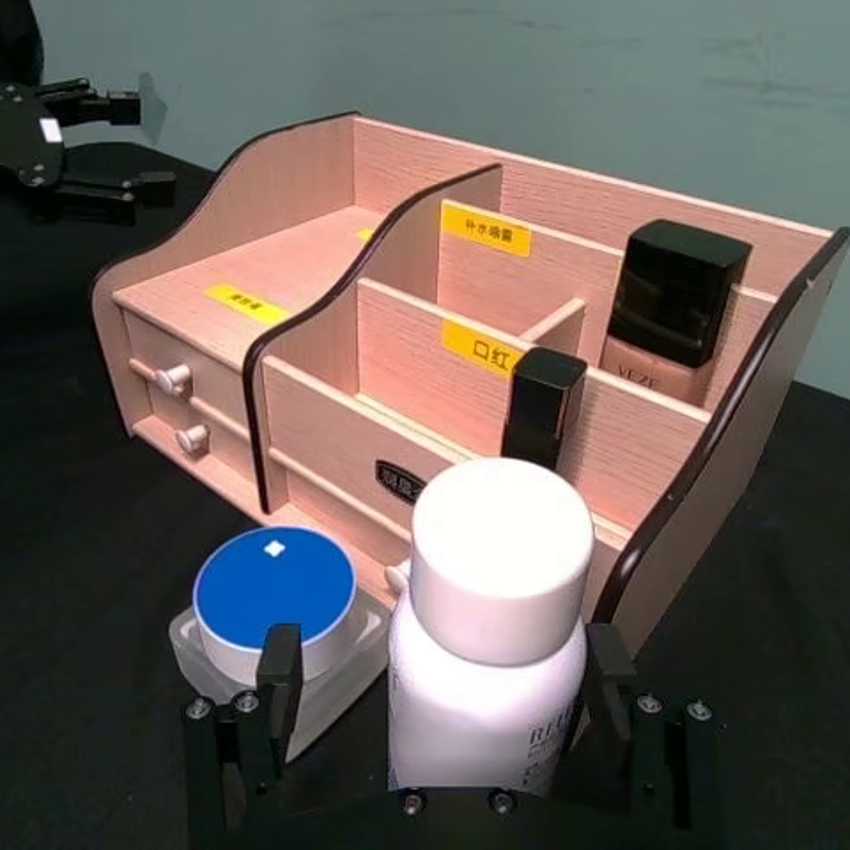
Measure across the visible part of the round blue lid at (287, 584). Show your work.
Actual size ≈ 5.3 cm
Opposite edges: (194, 598), (354, 574)
Size in pixels = √((354 - 194)² + (598 - 574)²) = 162 px
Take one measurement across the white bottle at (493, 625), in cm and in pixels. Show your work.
Actual size ≈ 4.2 cm
Opposite edges: (393, 618), (584, 633)
Size in pixels = √((584 - 393)² + (633 - 618)²) = 192 px
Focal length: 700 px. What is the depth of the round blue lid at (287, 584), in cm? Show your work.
Depth = focal length × actual size / size in pixels = 700 × 5.3 / 162 = 22.9 cm
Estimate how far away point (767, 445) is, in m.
0.384
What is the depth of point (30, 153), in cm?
35.7
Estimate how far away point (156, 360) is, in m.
0.343
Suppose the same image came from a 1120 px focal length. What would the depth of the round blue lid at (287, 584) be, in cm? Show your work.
Depth = focal length × actual size / size in pixels = 1120 × 5.3 / 162 = 36.6 cm
